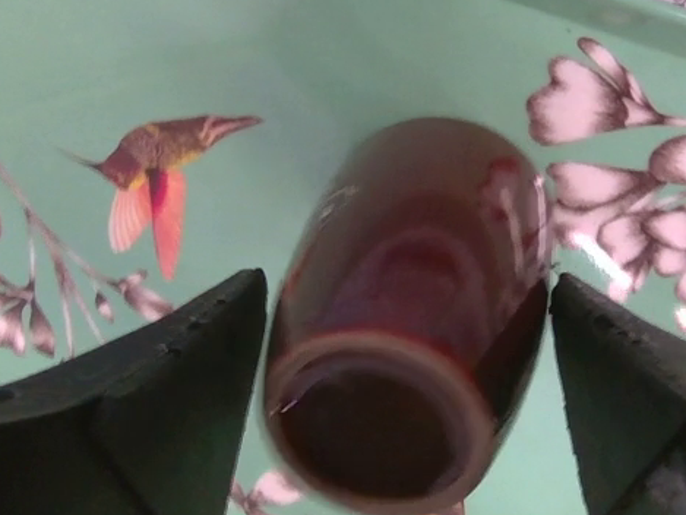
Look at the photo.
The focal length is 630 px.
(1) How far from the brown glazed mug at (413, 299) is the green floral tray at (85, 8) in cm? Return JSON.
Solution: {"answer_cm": 13.7}
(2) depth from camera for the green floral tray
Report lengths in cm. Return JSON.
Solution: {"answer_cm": 18.0}
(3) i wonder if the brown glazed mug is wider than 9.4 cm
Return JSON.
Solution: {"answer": false}
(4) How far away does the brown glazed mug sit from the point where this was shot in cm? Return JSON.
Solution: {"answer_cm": 11.3}
